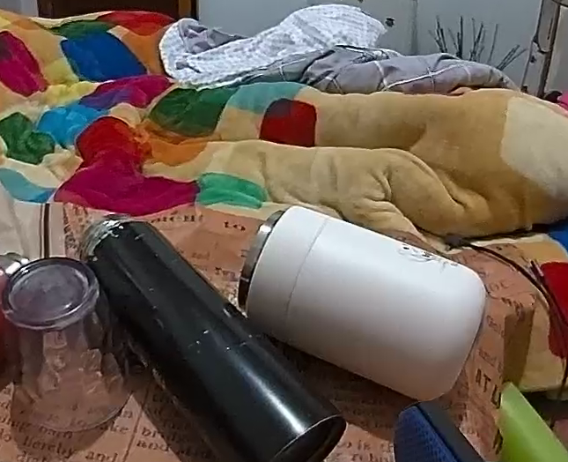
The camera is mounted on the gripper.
**is the surface at (26,321) more distant from the lens than the surface at (40,2)
Answer yes or no.**
No

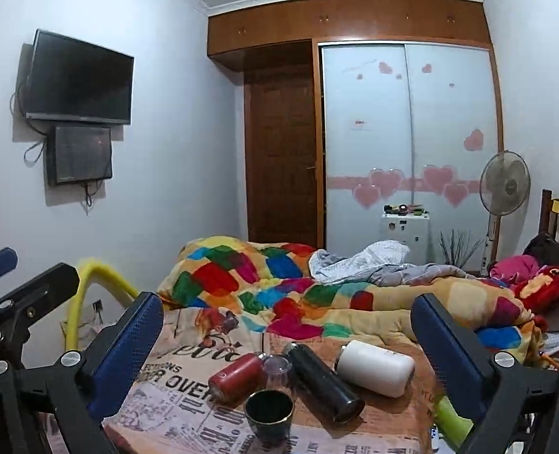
**is the surface at (523,273) more distant from the lens than the surface at (397,112)
Answer yes or no.**
No

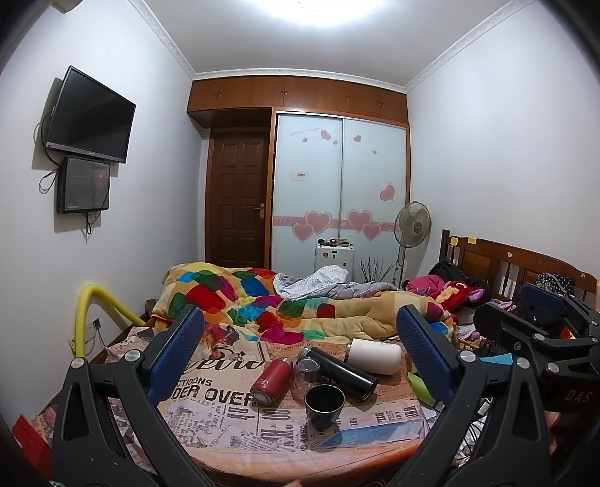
**is the surface at (113,274) more distant from the lens than the surface at (267,253)
Answer yes or no.**
No

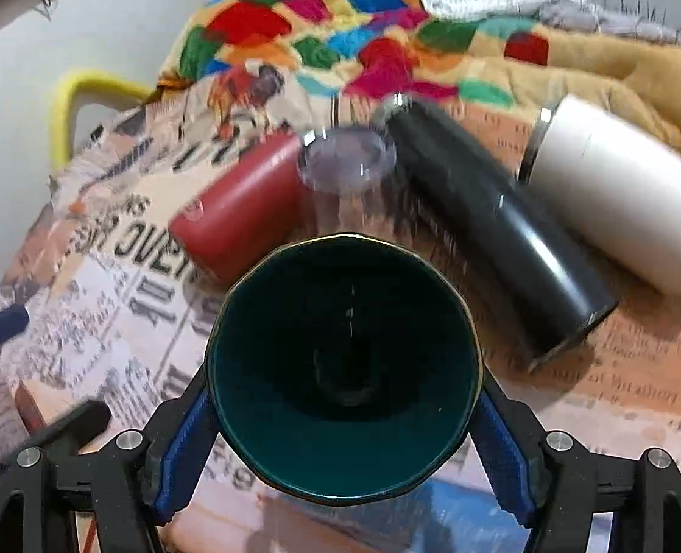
**is the surface at (338,245) more distant from the lens than the surface at (635,104)
Answer yes or no.**
No

